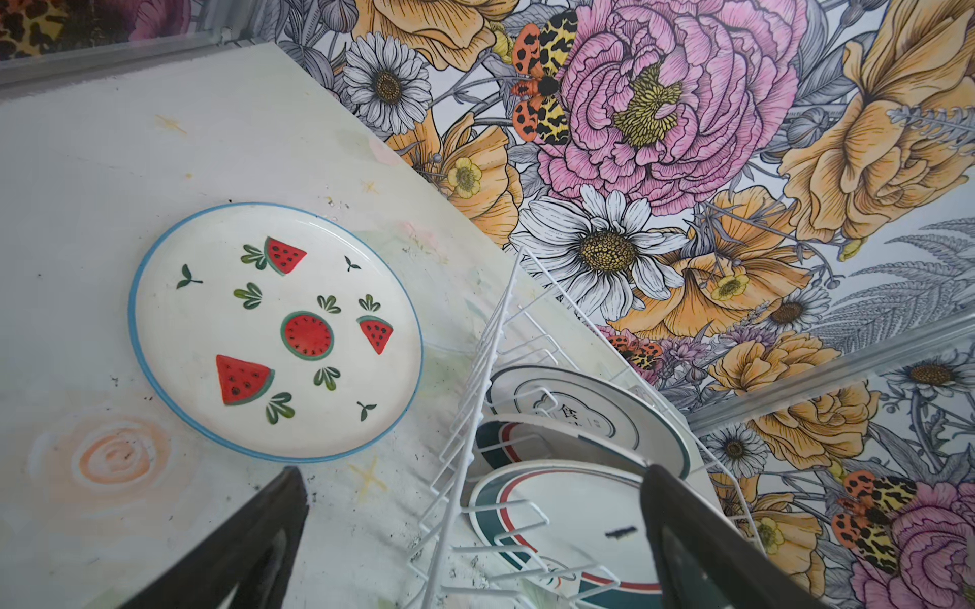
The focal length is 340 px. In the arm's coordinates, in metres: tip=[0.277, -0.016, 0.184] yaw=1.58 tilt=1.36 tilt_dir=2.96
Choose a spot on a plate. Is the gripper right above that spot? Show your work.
Plate: at (272, 315)
Where the gripper would land: (253, 589)
Gap right in the picture ≈ -0.055 m (measured in the arm's xy plane; from this camera angle, the point appears right of the landing spot)
Gap up in the picture ≈ 0.147 m
Picture right, in the arm's axes = (cos(yaw), sin(yaw)) = (cos(1.58), sin(1.58)) = (-0.009, 1.000)
Picture up, in the arm's axes = (-sin(yaw), cos(yaw)) = (-1.000, -0.009)
Move = gap right × picture right + gap up × picture up = -0.055 × (-0.009, 1.000) + 0.147 × (-1.000, -0.009) = (-0.147, -0.056) m
Goal = tip + move = (0.277, -0.016) + (-0.147, -0.056) = (0.130, -0.072) m
Length of the move = √((-0.147)² + (-0.056)²) = 0.157 m
Lined up (within 0.02 m)? 0.157 ≥ 0.02, so no
